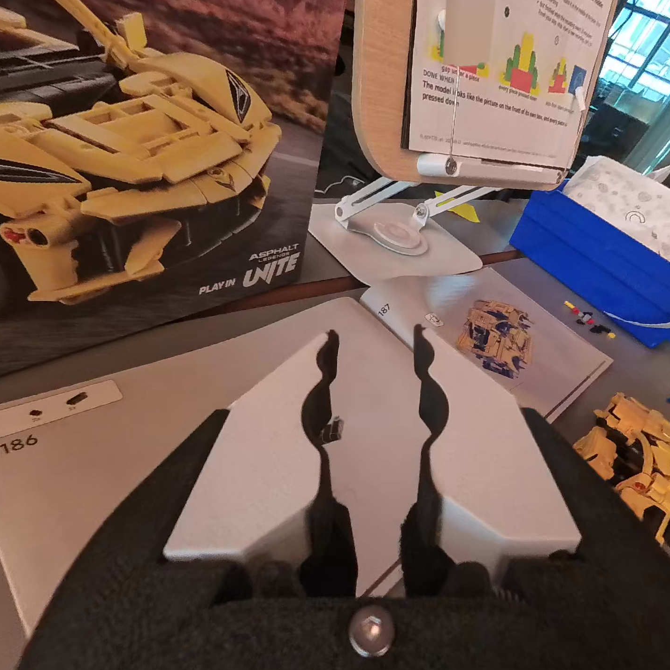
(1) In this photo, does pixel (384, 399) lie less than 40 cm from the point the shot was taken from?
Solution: Yes
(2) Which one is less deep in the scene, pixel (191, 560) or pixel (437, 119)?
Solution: Pixel (191, 560)
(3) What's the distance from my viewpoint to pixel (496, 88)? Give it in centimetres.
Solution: 32.5 cm
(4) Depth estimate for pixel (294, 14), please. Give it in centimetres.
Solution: 22.7 cm
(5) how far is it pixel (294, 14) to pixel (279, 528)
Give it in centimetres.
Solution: 26.3 cm
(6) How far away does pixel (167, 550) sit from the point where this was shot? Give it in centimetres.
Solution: 6.4 cm
